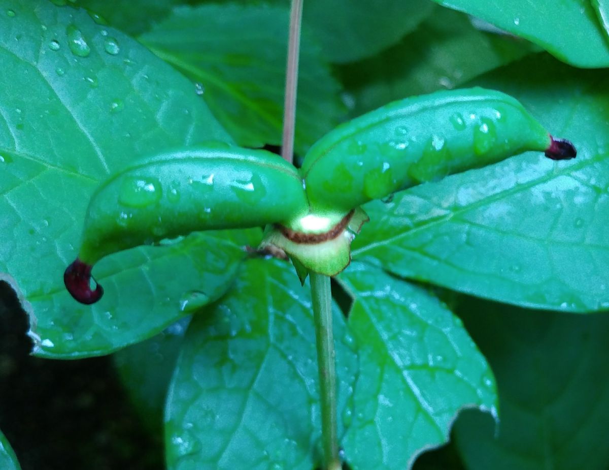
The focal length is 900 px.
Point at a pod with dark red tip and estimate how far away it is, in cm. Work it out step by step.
Pixel: (420, 146)
Edge pixels: (303, 173), (535, 119)
Size in the image = √((535 - 303)² + (173 - 119)²) = 238 px
Real size ≈ 3.2 cm
Depth = focal length · real size / size in the image = 900 · 3.2 / 238 = 12.1 cm
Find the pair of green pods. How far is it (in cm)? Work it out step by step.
Pixel: (305, 190)
Edge pixels: (82, 241), (539, 124)
Size in the image = √((539 - 82)² + (241 - 124)²) = 472 px
Real size ≈ 6.2 cm
Depth = focal length · real size / size in the image = 900 · 6.2 / 472 = 11.8 cm
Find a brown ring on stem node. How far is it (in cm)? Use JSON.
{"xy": [316, 236], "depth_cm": 12.7}
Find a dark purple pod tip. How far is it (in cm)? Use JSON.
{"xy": [81, 283], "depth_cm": 12.2}
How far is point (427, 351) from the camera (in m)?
0.166
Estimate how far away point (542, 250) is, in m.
0.166
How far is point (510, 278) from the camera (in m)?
0.165
